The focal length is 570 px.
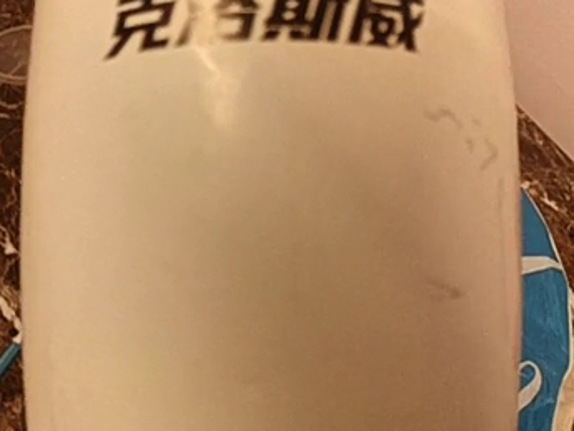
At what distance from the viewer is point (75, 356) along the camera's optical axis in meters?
0.06

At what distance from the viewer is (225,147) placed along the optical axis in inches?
2.10

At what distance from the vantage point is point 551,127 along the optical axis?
553mm

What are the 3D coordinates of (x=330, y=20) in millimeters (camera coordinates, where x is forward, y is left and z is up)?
(55, -4, 20)

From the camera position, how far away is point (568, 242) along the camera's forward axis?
1.440 feet

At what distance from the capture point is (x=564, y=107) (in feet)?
1.75

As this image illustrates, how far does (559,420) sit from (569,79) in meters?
0.36

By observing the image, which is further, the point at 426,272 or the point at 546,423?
the point at 546,423

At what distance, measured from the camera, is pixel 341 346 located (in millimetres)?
54

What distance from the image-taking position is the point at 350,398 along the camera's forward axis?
2.12 inches

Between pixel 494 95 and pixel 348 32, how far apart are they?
0.02 metres

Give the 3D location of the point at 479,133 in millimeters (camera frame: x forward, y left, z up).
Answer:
(63, -22, 9)

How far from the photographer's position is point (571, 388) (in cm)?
33.2

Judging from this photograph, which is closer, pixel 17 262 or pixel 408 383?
pixel 408 383

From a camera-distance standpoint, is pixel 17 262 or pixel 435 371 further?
pixel 17 262

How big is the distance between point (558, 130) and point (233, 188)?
57.9 centimetres

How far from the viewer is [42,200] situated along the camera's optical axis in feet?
0.20

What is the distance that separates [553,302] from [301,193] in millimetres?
351

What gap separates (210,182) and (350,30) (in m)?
0.02

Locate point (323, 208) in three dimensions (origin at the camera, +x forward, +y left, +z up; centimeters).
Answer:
(5.4, -0.3, 0.1)

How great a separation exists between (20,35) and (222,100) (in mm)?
423
